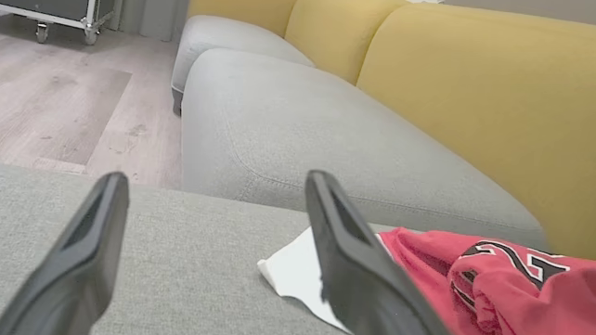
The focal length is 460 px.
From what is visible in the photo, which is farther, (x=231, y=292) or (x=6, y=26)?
(x=6, y=26)

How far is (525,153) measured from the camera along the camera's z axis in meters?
0.962

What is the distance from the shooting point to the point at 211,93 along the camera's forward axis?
1.043m

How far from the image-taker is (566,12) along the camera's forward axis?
4.531ft

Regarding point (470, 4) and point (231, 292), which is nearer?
point (231, 292)

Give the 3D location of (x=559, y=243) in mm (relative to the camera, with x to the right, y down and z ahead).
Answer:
(436, 128, 853)

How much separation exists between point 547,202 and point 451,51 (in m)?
0.524

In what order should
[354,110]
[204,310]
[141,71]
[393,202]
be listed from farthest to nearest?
[141,71], [354,110], [393,202], [204,310]

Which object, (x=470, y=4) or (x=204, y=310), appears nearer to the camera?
(x=204, y=310)

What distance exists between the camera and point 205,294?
29.5 cm

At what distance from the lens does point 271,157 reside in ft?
2.295

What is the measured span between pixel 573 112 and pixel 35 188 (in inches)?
35.06

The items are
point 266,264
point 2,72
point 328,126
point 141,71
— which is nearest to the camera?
point 266,264

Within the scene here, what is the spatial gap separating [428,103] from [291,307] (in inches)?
42.84

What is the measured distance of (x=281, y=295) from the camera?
319 mm

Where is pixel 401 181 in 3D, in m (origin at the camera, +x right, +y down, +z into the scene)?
(0.159, 0.022, 0.755)

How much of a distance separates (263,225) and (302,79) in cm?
94.7

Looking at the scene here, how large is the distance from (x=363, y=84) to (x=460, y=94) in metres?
0.563

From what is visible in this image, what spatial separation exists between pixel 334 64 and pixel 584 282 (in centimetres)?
168.0

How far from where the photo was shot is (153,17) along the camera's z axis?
3354 millimetres

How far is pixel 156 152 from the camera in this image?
4.656 feet

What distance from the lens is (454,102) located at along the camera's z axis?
1199mm

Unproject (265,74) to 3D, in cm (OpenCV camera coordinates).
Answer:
(-8.7, -24.6, 120.5)
